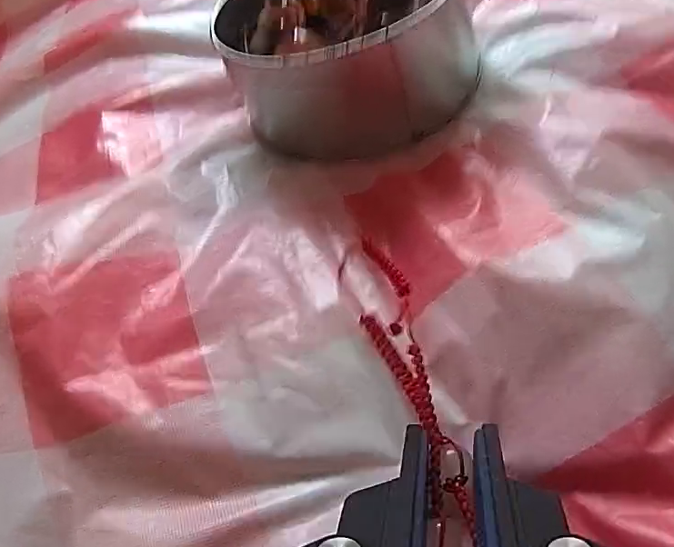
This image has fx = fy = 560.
### What distance separates the point at [628, 333] from the camera? Measure in cm. Answer in JSON.
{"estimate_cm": 12.6}

### How far away does the point at [91, 97] sit from the point where this was shot? Measure in cm. Answer in JSON.
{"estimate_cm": 24.0}

### Tell me the distance from the camera to the point at [104, 433]. Measure in cm. Answer in JSON.
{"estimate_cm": 13.6}

### Estimate how far from the lens the point at [641, 464] is. Measure in cm. Answer in JSON.
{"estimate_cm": 10.9}

### Give the 3D distance separating the point at [306, 234] and the point at [641, 464]. Measure in cm. Answer in JSON.
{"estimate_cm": 11.5}

### I need to know which is nearer the camera, the point at [306, 234] or the point at [242, 466]. Answer in JSON.
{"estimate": "point at [242, 466]"}

### Work out how far the point at [450, 347] is from the camera's viewpoint. Measure in cm. Answer in JSON.
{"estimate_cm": 13.9}

### How far does the point at [104, 433] sit from the point at [628, 333]? Measure in cm. Answer in JSON.
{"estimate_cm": 13.8}

